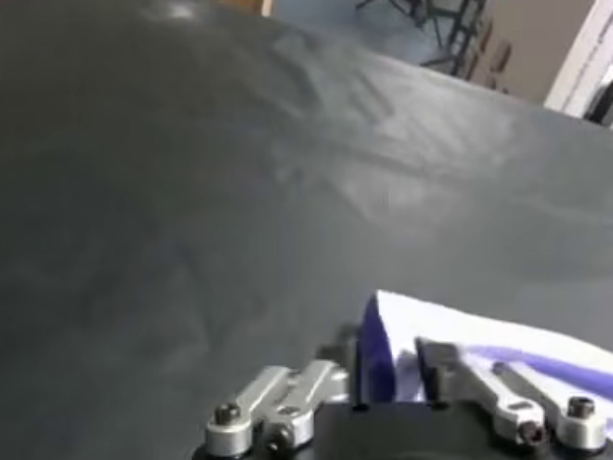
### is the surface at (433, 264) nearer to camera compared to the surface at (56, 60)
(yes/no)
Yes

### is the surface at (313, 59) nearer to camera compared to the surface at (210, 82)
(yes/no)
No

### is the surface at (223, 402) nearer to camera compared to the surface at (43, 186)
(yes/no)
Yes

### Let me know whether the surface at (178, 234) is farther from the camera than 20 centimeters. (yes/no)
Yes

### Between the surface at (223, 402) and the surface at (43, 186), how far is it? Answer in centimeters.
Approximately 15.8 centimeters

